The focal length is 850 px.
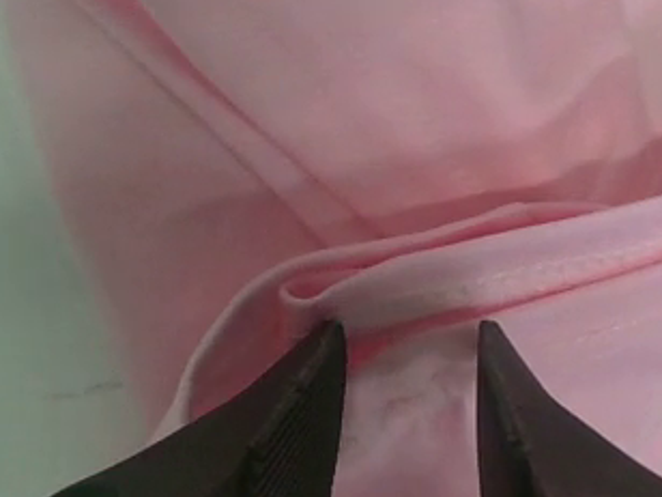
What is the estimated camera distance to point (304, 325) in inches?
5.95

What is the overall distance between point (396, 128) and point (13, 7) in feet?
0.230

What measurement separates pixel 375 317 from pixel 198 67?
54 mm

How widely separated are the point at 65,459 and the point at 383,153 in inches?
3.14

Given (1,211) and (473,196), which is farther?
(473,196)

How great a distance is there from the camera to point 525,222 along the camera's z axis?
17.1 cm

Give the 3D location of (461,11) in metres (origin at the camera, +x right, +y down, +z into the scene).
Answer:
(0.027, -0.048, 0.169)

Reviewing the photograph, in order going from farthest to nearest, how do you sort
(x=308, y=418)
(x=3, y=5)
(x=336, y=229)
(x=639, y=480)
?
(x=336, y=229) > (x=3, y=5) > (x=308, y=418) > (x=639, y=480)

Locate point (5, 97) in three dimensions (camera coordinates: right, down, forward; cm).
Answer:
(-5.2, -2.4, 14.3)

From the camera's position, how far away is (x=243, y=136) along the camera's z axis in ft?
0.515

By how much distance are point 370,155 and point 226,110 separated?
29 mm

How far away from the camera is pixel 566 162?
0.186 metres

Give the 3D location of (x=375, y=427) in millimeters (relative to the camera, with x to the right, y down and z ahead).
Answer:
(9, 34, 163)

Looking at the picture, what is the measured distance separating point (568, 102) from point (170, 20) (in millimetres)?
88

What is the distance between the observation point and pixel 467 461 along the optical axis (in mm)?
174

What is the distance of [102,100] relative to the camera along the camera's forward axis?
0.148 metres

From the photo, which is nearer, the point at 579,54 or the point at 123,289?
the point at 123,289

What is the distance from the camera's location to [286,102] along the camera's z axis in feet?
0.521

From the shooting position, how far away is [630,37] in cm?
19.3

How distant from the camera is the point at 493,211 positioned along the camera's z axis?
17.3 centimetres

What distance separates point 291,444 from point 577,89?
119mm

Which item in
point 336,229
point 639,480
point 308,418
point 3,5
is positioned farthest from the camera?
point 336,229

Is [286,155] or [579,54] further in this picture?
[579,54]
